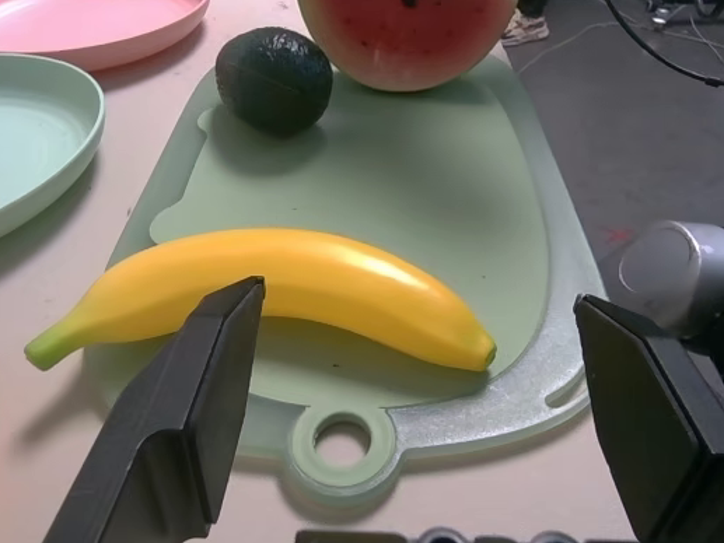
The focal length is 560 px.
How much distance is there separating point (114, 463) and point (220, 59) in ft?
0.864

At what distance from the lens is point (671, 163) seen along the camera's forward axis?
1588mm

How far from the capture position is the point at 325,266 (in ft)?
0.629

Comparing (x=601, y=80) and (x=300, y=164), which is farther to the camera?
(x=601, y=80)

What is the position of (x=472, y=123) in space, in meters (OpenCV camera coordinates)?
(0.062, -0.083, 0.311)

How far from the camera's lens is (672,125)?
5.661 feet

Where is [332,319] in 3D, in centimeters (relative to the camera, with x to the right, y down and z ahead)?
(-1.0, 1.7, 19.3)

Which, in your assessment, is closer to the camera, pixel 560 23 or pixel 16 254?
pixel 16 254

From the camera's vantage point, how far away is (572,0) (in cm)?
247.5

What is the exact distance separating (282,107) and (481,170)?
0.347 feet

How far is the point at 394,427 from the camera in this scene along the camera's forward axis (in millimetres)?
179

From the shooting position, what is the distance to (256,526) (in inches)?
6.42

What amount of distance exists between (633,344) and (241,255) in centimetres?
13.4

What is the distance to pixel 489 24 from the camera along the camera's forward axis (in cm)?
29.8

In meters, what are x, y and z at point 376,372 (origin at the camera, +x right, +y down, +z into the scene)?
(0.005, 0.036, 0.194)

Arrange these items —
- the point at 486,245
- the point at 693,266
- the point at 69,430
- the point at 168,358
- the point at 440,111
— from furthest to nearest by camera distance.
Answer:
the point at 693,266 > the point at 440,111 > the point at 486,245 > the point at 69,430 > the point at 168,358

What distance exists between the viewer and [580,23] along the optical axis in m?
2.304

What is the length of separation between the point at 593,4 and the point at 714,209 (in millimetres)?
1428

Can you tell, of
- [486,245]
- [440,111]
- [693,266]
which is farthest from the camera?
[693,266]

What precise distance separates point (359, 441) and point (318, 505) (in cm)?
2.4

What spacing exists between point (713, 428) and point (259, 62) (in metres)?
0.254

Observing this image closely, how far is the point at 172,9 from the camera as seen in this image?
1.432ft

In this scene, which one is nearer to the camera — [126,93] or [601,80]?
[126,93]
